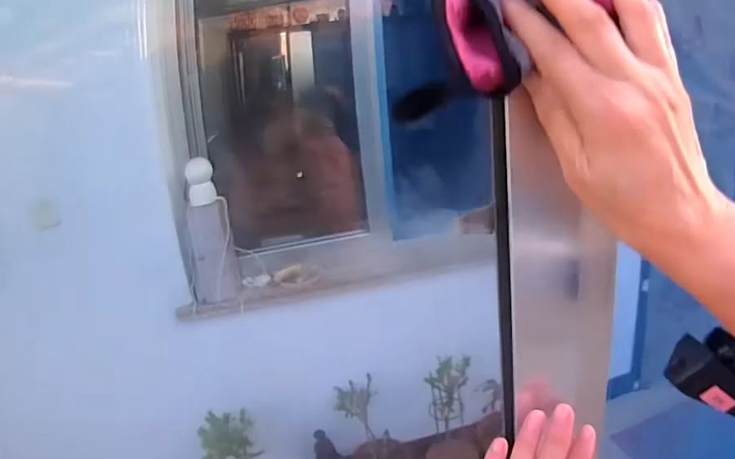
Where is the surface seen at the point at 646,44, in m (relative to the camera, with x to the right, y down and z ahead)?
(0.124, -0.087, 0.195)

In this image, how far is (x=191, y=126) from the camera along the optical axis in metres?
1.461

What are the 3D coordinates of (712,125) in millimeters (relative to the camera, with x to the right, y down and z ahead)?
(1327, -424, 1624)

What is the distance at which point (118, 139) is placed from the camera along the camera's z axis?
2313 mm

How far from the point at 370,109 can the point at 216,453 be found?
116.7cm

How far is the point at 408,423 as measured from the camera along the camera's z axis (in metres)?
1.662

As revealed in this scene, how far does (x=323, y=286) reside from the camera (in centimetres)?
150.7

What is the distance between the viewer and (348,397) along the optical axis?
161.9 cm

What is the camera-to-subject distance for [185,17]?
1344 mm

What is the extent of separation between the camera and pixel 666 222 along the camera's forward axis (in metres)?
0.197

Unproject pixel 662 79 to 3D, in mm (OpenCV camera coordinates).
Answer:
(128, -69, 191)

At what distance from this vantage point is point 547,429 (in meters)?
0.290

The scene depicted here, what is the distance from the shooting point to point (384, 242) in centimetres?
157.5
